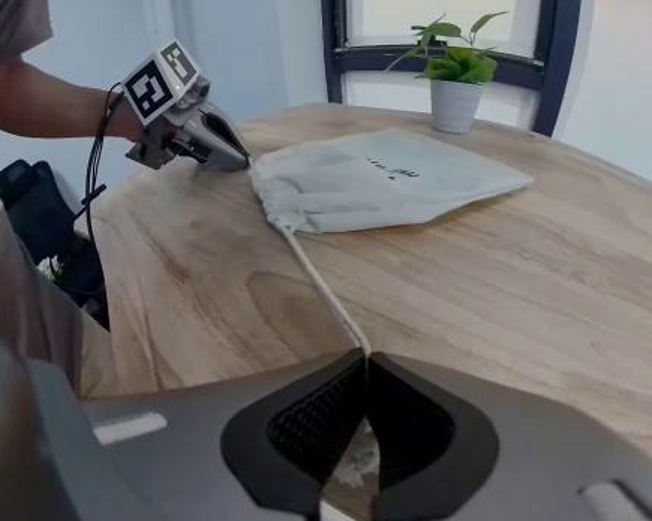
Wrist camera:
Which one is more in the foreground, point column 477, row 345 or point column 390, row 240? point column 477, row 345
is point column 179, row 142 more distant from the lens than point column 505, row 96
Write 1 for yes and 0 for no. 0
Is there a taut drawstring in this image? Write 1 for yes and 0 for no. 1
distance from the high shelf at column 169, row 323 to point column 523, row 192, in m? not in this picture
